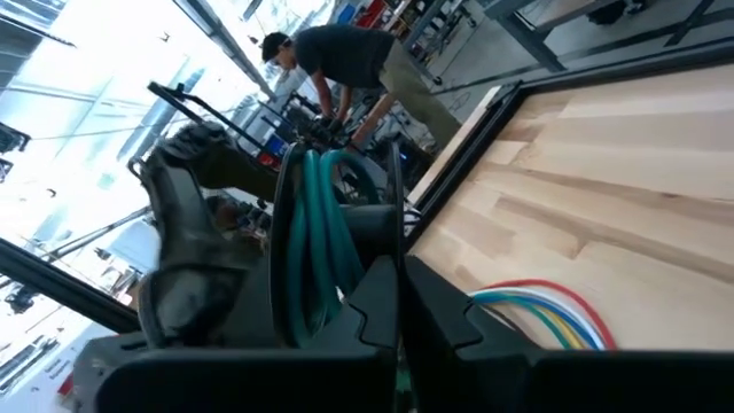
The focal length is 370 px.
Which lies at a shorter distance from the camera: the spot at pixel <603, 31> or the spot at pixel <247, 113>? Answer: spot at pixel <603, 31>
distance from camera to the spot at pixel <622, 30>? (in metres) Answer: 2.07
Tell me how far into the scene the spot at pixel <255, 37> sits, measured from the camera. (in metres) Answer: 4.88
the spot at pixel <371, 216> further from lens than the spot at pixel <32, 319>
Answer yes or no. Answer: No
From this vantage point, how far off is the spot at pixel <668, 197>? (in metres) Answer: 0.31
